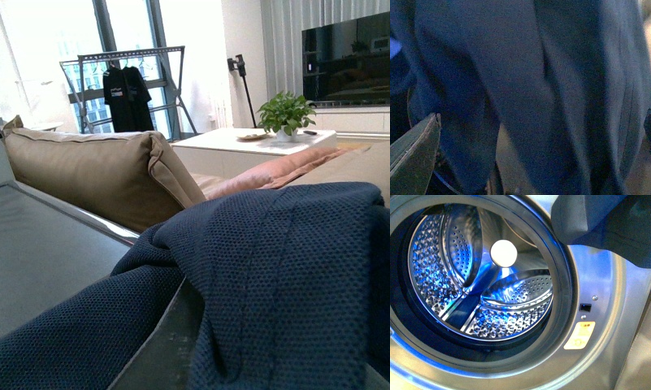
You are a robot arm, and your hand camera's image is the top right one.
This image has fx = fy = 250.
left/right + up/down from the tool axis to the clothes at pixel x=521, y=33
About 0.2 inches to the left and 0.9 inches up.

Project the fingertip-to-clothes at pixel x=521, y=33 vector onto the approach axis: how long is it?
About 1.2 inches.

